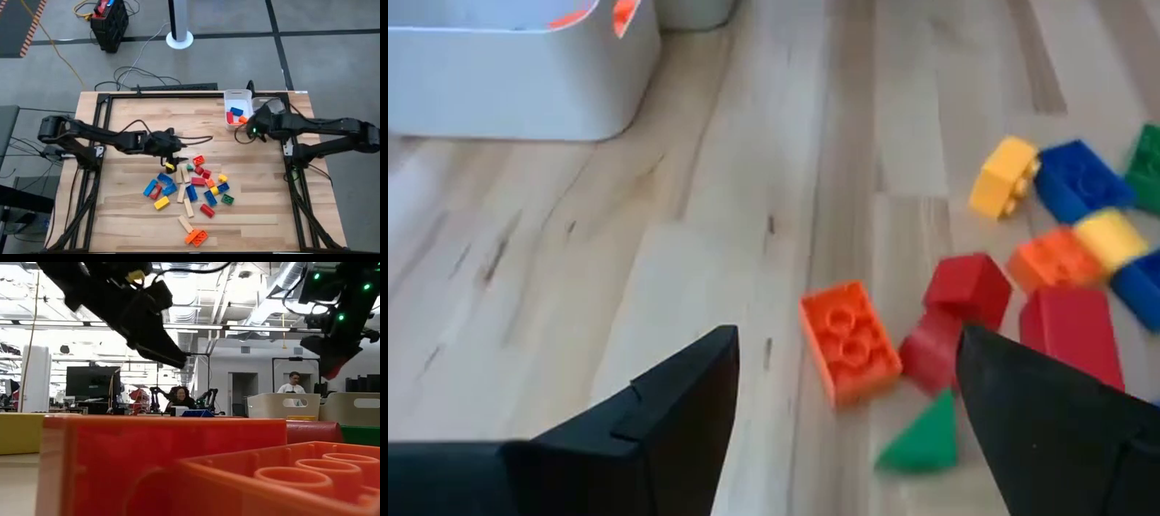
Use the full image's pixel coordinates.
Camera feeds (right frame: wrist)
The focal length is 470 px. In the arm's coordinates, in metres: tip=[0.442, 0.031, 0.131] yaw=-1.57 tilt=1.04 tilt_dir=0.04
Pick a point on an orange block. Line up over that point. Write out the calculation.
Orange block: at (851, 338)
Going straight down, the gripper lands at: (844, 484)
Gap right in the image ≈ 0.006 m
Gap up in the image ≈ 0.053 m
Image right, in the arm's axes = (cos(yaw), sin(yaw)) = (cos(-1.57), sin(-1.57)) = (0.001, -1.000)
Image up, in the arm's axes = (-sin(yaw), cos(yaw)) = (1.000, 0.001)
Move = gap right × image right + gap up × image up = 0.006 × (0.001, -1.000) + 0.053 × (1.000, 0.001) = (0.053, -0.006) m
Target = tip + move = (0.442, 0.031) + (0.053, -0.006) = (0.495, 0.025) m
Length of the move = √(0.053² + (-0.006)²) = 0.053 m
Lined up to begin with (within 0.02 m)? 0.053 ≥ 0.02, so no
